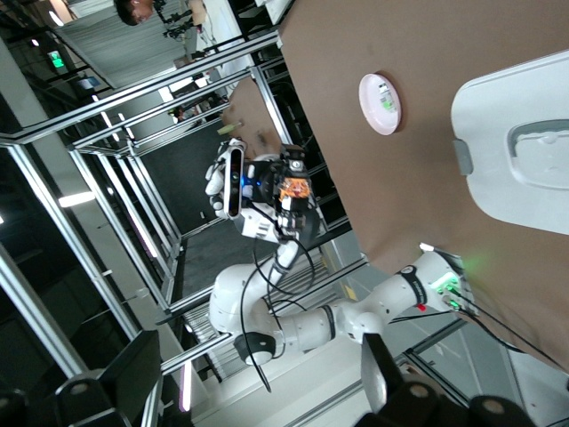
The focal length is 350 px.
what is distance of point [426, 249] to the camera
I need it in feet. Round it. Don't use digits.
Four feet.

Distance of point [365, 149] from the lens? I need it in feet. Round it. Don't use digits.
Four feet.

how far away is point [252, 90] from the camera in this shot
I need it in feet. Round it. Don't use digits.
Eight feet.

How far back from the lens is point [348, 122]? I need it in feet. Round it. Don't use digits.
Four feet.

